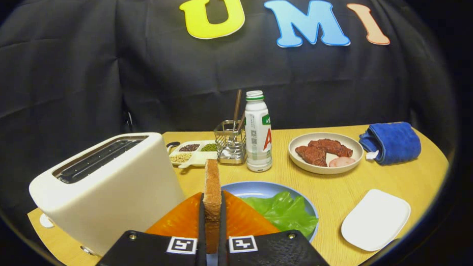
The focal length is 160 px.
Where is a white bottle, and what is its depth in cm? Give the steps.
Pixel: (258, 133)
Endpoints: (245, 131), (271, 130)
Size in the image = √((271 − 245)² + (131 − 130)²) = 26 px
True size ≈ 5.6 cm
Depth = focal length × true size ÷ size in the image = 160 × 5.6 ÷ 26 = 34.5 cm
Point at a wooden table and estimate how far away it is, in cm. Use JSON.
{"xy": [342, 182], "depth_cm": 24.3}
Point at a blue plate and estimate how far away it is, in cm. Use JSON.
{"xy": [258, 188], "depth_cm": 28.2}
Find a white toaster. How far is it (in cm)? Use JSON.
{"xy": [108, 184], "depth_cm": 12.5}
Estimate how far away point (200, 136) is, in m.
0.70
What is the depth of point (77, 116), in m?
0.60
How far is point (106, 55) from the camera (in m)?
0.73
